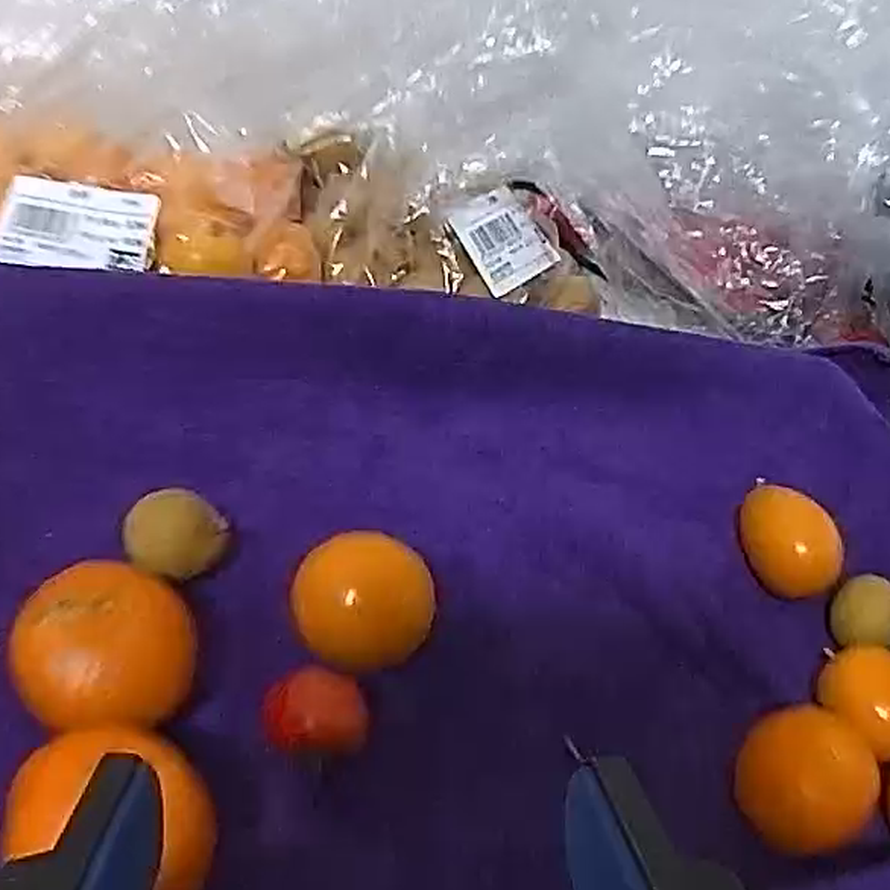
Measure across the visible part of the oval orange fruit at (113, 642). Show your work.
True size ≈ 4.1 cm
Opposite edges: (8, 649), (195, 638)
Size in pixels = √((195 − 8)² + (649 − 638)²) = 187 px
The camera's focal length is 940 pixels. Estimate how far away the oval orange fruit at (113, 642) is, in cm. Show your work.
Distance = focal length × true size / size in pixels = 940 × 4.1 / 187 = 20.6 cm
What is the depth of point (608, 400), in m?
0.316
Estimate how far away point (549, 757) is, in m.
0.230
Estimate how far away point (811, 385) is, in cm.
32.6
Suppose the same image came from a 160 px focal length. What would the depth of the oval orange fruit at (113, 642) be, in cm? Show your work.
Distance = focal length × true size / size in pixels = 160 × 4.1 / 187 = 3.5 cm
